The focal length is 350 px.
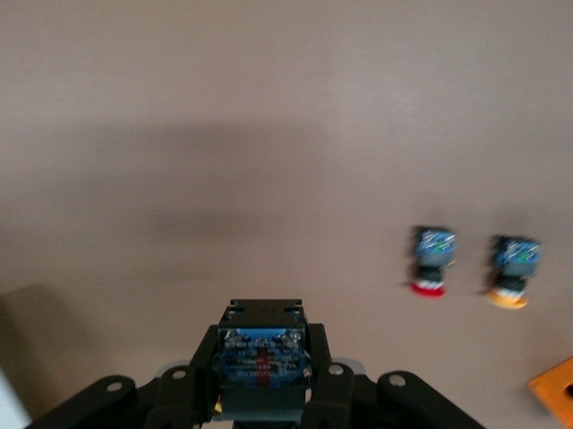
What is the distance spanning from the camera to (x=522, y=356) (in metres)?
0.437

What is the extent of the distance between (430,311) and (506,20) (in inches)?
12.74

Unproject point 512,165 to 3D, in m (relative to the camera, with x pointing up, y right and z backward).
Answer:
(0.054, 0.242, -0.372)

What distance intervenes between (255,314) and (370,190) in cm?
27.3

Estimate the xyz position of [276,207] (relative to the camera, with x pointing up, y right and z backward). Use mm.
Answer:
(9, -14, -395)

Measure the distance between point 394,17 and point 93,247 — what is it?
420 mm

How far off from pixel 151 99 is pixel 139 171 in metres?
0.080

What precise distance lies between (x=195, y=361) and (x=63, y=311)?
16.36 inches

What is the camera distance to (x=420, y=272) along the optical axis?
0.391 m

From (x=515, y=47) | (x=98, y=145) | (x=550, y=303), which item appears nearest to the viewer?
(x=515, y=47)

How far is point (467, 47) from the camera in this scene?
1.120 feet

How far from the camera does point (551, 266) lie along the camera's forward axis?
1.320 ft

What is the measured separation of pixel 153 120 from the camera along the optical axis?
0.373 metres

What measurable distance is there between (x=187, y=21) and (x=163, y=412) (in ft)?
1.185

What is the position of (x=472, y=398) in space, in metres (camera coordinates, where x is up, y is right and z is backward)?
(-0.244, 0.245, -0.458)

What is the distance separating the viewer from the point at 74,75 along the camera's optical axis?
0.363 meters

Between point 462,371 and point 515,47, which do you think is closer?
point 515,47

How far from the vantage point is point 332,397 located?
0.328 feet

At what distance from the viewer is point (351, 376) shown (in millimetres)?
113

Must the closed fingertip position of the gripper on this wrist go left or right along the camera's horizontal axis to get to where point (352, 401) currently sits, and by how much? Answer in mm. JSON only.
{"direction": "right", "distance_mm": 29}

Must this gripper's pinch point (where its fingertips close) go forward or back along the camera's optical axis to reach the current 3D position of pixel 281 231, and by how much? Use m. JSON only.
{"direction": "forward", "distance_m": 0.238}

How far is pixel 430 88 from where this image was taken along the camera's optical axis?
0.353 m

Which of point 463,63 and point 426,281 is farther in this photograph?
point 426,281

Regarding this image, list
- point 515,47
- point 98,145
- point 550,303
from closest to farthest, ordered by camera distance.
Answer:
1. point 515,47
2. point 98,145
3. point 550,303

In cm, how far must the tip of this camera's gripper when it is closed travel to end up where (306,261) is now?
25.0

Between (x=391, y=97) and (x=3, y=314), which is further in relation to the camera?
(x=3, y=314)

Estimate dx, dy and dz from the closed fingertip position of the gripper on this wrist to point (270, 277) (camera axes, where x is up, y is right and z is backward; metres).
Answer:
(-0.015, -0.011, -0.255)
